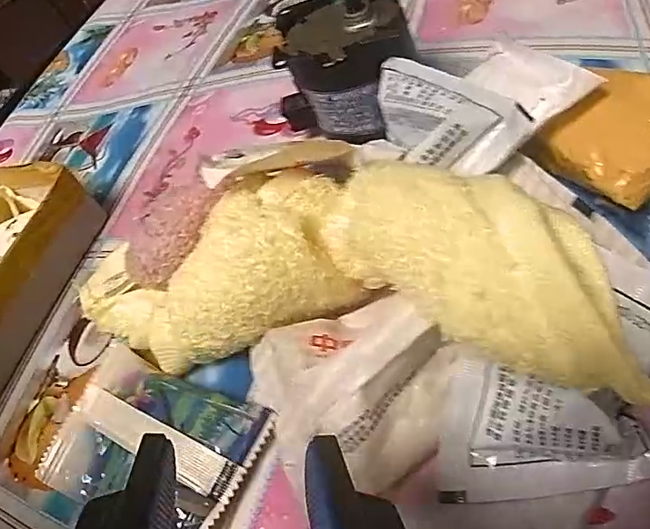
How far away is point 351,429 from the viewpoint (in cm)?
15.6

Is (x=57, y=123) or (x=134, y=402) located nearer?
(x=134, y=402)

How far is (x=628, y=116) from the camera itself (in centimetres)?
16.4

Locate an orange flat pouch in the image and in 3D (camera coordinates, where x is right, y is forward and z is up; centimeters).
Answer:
(637,127), at (10.4, 16.0, 4.6)

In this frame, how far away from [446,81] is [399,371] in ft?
0.368

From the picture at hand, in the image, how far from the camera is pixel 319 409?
161 millimetres

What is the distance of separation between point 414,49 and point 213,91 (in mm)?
164

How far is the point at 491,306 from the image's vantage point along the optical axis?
12.8cm

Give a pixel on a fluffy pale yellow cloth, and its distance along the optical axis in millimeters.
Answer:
[428, 272], 141 millimeters

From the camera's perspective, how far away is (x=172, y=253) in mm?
202

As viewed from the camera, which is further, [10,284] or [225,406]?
[10,284]

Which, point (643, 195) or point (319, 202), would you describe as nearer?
point (643, 195)

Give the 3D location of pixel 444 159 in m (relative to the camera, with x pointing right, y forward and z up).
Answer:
(0.043, 0.194, 0.037)

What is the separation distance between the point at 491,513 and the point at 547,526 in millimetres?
18

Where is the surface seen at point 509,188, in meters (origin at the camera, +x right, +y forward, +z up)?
(0.050, 0.145, 0.021)

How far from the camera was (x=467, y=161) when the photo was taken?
190 millimetres

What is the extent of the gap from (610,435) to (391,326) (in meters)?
0.069

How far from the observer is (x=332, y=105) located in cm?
23.8

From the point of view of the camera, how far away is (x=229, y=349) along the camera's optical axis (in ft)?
0.662
